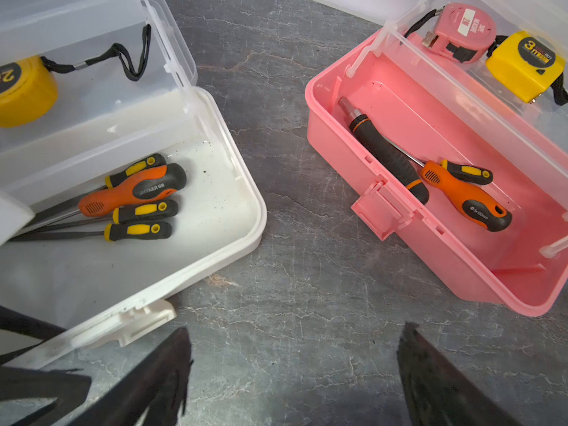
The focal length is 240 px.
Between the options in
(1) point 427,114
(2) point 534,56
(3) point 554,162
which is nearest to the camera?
(3) point 554,162

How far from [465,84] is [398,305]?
0.224m

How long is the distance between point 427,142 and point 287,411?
12.68 inches

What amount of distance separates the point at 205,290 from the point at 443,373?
0.712 ft

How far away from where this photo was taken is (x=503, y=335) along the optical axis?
0.242m

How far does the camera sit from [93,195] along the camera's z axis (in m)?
0.251

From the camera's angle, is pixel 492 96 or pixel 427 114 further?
pixel 427 114

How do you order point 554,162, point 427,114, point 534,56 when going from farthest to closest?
point 427,114 > point 534,56 > point 554,162

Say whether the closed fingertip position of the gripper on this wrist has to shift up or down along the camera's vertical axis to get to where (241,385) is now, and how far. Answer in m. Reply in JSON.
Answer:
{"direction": "down", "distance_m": 0.098}

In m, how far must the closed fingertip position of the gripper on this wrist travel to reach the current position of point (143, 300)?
0.132

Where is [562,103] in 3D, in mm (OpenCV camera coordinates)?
(283, -104, 231)

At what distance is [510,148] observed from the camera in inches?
8.05

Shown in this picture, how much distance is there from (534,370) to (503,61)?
11.26 inches

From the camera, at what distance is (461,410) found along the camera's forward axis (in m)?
0.061

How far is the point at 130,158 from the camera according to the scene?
0.246m

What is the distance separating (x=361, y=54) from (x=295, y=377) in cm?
30.8

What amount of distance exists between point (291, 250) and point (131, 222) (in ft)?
0.551

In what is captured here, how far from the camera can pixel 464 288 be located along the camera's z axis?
224 mm

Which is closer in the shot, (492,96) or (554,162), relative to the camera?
(554,162)

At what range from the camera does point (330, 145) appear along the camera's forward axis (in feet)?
0.812

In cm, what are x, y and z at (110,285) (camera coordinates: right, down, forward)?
(-17.1, 6.6, 24.2)

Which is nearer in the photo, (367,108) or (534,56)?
(534,56)

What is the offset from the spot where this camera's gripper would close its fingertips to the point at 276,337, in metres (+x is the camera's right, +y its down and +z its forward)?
(-0.011, 0.064, 0.138)

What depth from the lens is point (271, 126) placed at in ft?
0.999

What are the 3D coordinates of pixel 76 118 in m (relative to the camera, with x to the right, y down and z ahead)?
(-0.245, -0.105, 0.288)

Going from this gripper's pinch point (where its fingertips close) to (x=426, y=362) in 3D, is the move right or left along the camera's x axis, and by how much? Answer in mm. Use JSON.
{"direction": "right", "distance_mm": 42}

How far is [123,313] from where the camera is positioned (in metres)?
0.172
